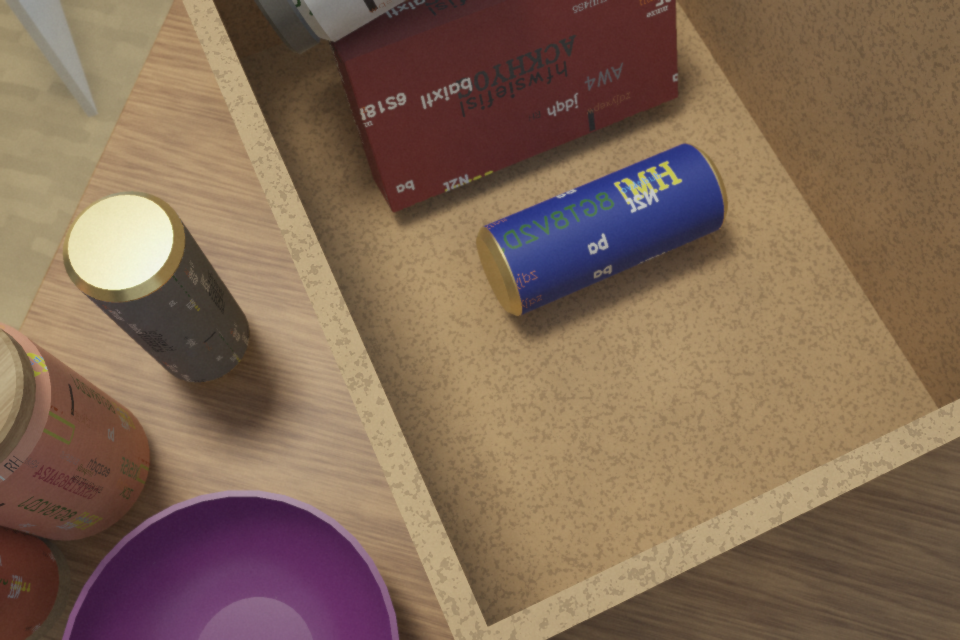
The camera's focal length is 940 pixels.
Range to the box located at <497, 83>?
510 mm.

Is the spot at pixel <257, 582> more distant from the camera than 300 mm? Answer yes or no.
Yes.

For this image, determine the depth of the spot at pixel <800, 70>.
510 mm.

Would you say the spot at pixel <728, 450> or the can located at <156, 285> is farther from the camera?
The spot at pixel <728, 450>.

By how much does the camera's distance to the spot at pixel <17, 285> exceed its distance to the spot at pixel <40, 425>?
943 mm.

